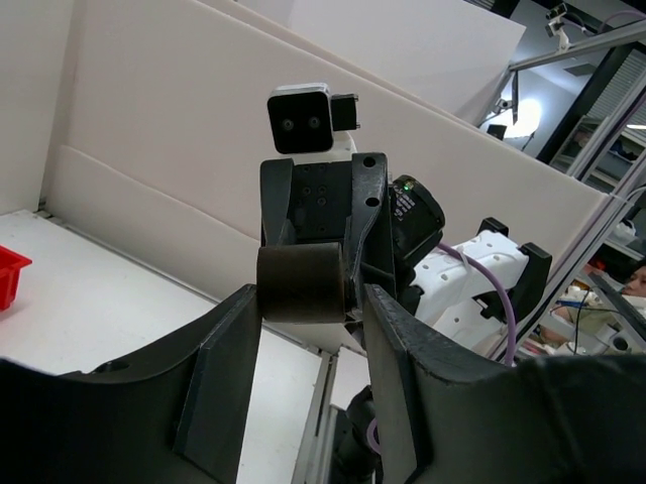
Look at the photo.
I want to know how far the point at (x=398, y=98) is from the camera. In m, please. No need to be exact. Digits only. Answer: 0.72
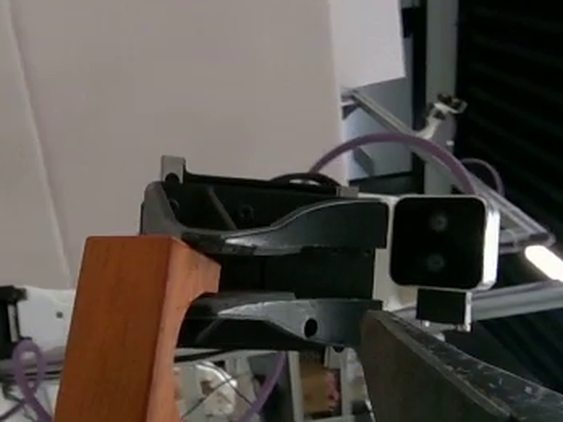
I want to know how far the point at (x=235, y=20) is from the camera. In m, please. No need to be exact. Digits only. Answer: 0.79
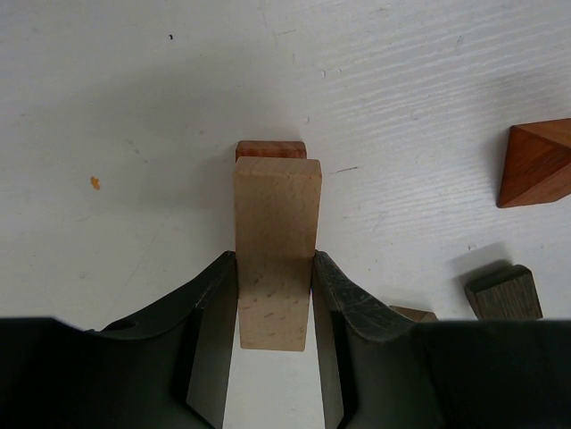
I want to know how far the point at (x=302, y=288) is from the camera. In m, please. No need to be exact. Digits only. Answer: 0.14
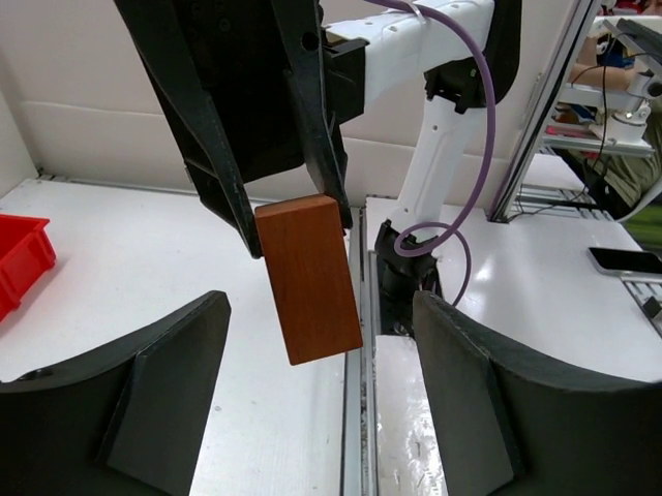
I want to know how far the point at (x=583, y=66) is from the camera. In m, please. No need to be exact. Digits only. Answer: 0.76
